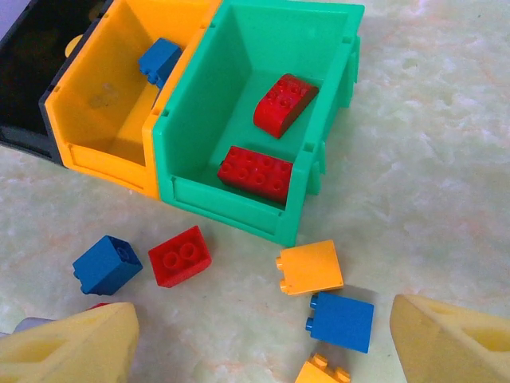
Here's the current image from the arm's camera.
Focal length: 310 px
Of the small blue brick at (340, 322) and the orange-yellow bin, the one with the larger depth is the orange-yellow bin.
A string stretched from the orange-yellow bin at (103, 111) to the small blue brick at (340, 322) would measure 295 mm.
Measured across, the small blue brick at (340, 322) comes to 38 mm.
